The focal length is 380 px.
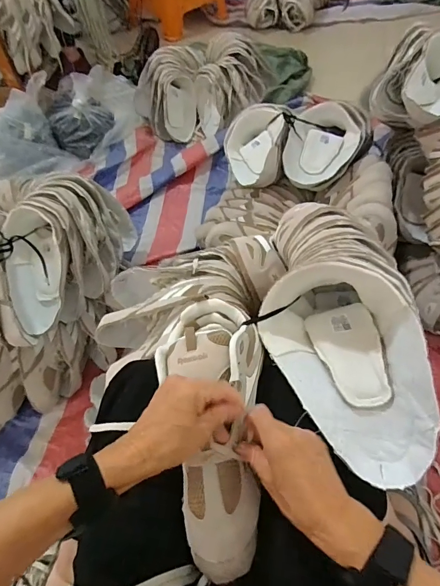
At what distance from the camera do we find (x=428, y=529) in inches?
24.31

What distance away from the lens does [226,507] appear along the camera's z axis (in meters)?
0.35

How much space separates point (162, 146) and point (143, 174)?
0.455ft

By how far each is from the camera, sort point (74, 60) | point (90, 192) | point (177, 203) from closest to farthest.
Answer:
point (90, 192) < point (177, 203) < point (74, 60)

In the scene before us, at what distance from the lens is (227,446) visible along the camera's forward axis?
1.229 feet

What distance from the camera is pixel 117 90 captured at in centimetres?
144.7

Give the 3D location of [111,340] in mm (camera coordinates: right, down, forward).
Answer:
(-185, 82, 642)

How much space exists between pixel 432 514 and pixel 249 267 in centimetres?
51.3

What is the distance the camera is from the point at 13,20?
114.5cm

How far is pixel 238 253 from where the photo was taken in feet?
2.08

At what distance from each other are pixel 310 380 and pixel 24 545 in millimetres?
309

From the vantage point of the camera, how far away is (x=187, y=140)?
1.26 meters

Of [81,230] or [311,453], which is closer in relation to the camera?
[311,453]

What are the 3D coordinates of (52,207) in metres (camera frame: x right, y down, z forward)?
(-0.315, -0.160, 0.706)

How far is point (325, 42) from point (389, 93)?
3.010 feet

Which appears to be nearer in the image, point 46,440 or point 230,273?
point 230,273

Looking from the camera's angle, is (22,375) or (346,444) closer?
(346,444)

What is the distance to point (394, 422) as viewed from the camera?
0.42m

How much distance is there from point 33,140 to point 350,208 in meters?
0.95

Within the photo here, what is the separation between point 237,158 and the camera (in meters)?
0.96

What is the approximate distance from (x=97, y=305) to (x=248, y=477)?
567mm

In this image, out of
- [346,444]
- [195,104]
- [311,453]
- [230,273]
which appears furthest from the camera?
[195,104]

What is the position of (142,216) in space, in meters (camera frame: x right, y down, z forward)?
(-0.227, -0.224, 1.104)
